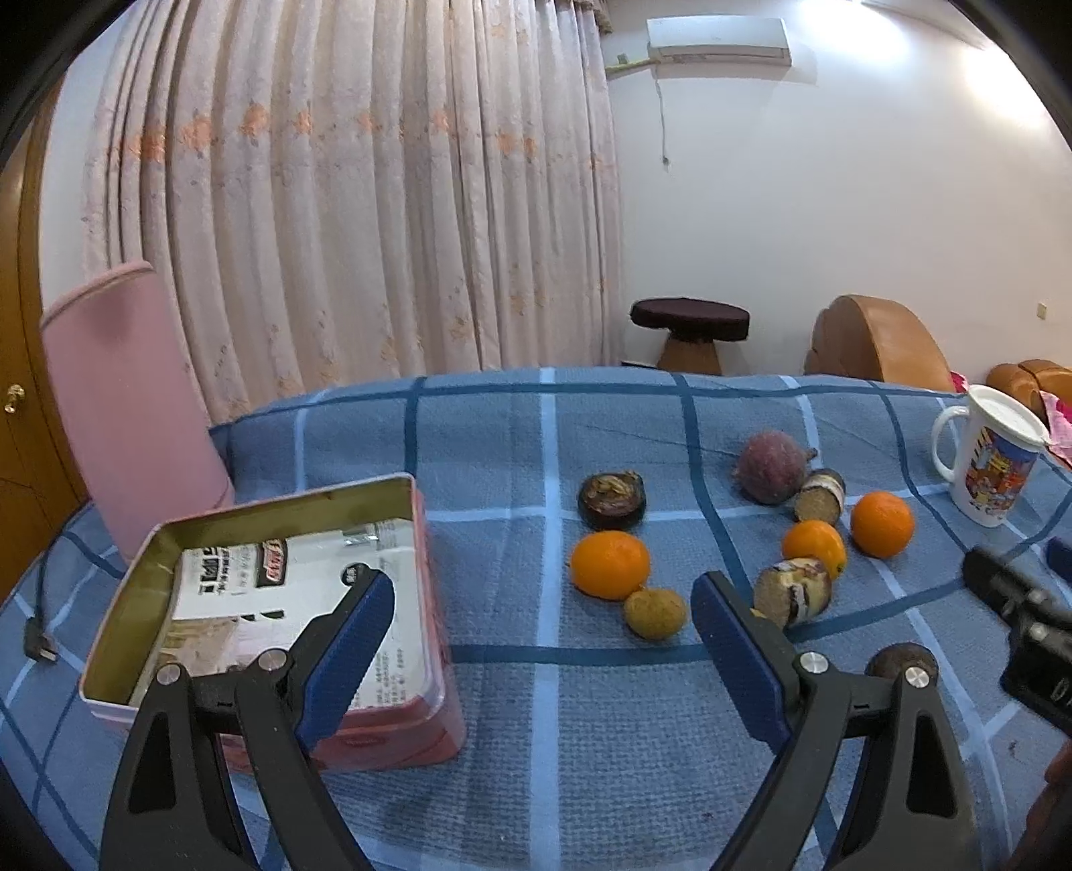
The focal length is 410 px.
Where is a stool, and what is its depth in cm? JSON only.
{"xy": [691, 329], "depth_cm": 179.4}
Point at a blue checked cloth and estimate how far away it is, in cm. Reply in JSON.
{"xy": [550, 738], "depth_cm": 13.5}
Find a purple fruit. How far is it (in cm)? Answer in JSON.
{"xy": [772, 457], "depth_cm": 23.4}
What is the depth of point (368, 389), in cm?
32.6
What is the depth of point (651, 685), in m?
0.154
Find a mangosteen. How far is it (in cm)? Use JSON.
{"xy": [612, 500], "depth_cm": 24.2}
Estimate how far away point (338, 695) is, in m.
0.070
